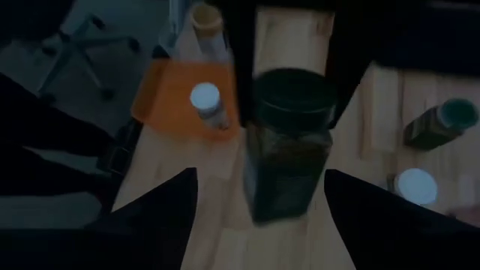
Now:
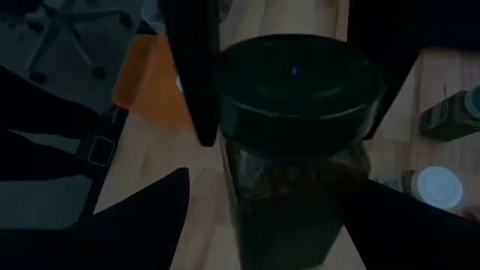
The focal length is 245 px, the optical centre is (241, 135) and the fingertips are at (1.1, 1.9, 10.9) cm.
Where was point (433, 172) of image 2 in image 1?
[411, 174]
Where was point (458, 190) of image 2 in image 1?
[433, 190]
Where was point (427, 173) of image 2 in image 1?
[407, 174]
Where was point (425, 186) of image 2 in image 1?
[405, 186]
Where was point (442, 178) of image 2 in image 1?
[420, 179]
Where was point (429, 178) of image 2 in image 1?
[408, 178]
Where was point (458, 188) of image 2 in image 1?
[433, 187]
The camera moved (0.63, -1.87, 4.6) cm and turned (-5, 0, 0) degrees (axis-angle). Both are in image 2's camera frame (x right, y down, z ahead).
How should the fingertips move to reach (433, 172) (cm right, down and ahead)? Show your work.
In image 1: (411, 174)
Lens distortion: small
With the camera's turn undone = (411, 174) rotated by (5, 0, 0) degrees = (409, 152)
Shift in x = 409 − 433 = -24 px
Pixels from centre = 409 − 241 = 168 px
Depth = (focal length × move right − pixels from centre × move ahead) / shift = (245 × 0.63 − 168 × 4.6) / (-24) = (154.35 − 772.8) / (-24) = -618.45 / (-24) = 25.8 cm
Right of the camera ≈ 20.5 cm
Down from the camera ≈ 3.9 cm
Offset = (right, down, depth) − fingertips = (20.5, 3.9, 25.8) − (1.1, 1.9, 10.9) = (19.4, 2.0, 14.9) cm
If I closed now, would that point be between the fingertips? no
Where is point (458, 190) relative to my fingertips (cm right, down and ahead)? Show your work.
In image 1: (433, 190)
Lens distortion: small
With the camera's turn undone = (433, 190) rotated by (5, 0, 0) degrees = (430, 168)
Shift in x = 430 − 458 = -28 px
Pixels from centre = 430 − 241 = 189 px
Depth = (focal length × move right − pixels from centre × move ahead) / shift = (245 × 0.63 − 189 × 4.6) / (-28) = (154.35 − 869.4) / (-28) = -715.05 / (-28) = 25.5 cm
Right of the camera ≈ 22.9 cm
Down from the camera ≈ 5.7 cm
Offset = (right, down, depth) − fingertips = (22.9, 5.7, 25.5) − (1.1, 1.9, 10.9) = (21.8, 3.8, 14.6) cm
If I closed now, would that point be between the fingertips? no
